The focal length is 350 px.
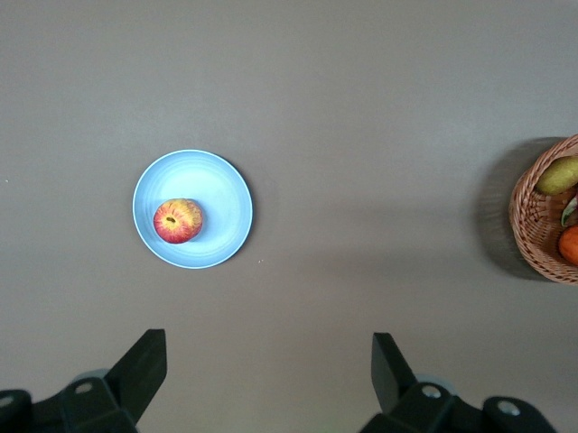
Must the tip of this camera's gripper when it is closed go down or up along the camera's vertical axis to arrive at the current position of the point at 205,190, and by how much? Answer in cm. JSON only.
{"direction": "up", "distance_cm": 11.2}

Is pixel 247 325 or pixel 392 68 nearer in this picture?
pixel 392 68

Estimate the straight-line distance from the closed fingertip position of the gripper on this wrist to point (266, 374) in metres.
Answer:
0.537

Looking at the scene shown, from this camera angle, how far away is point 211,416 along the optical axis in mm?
663

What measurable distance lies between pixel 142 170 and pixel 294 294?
0.340m

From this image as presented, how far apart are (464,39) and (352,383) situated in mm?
629

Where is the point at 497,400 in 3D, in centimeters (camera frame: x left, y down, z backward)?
(-5.9, 5.2, -10.0)

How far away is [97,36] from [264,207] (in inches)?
15.10

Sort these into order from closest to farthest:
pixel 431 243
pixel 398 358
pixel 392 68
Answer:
1. pixel 398 358
2. pixel 392 68
3. pixel 431 243

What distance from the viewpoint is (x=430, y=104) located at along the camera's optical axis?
1.890ft

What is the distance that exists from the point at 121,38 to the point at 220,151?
0.238m

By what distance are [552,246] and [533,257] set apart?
2.69 inches

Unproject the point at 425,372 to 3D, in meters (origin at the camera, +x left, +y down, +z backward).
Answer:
(-0.250, 0.284, -0.649)

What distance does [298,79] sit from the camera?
0.570m

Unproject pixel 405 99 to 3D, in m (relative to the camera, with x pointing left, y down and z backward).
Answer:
(-0.187, -0.199, -0.575)

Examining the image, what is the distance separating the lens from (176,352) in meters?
0.643

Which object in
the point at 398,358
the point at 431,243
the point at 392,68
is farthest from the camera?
the point at 431,243

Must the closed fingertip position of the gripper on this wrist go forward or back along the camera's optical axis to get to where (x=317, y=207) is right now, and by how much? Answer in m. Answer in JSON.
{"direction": "forward", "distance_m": 0.438}

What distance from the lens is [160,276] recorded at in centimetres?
62.0

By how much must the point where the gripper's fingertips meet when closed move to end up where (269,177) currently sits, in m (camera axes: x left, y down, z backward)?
(0.027, -0.135, -0.430)

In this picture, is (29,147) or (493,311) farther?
(493,311)

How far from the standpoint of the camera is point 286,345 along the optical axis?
2.103ft

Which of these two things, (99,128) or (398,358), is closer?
(398,358)

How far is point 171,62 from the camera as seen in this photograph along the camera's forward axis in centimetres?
56.5

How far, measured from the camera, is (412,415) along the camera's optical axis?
0.302 ft

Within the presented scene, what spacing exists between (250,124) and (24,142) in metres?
0.382

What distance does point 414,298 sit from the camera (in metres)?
0.628
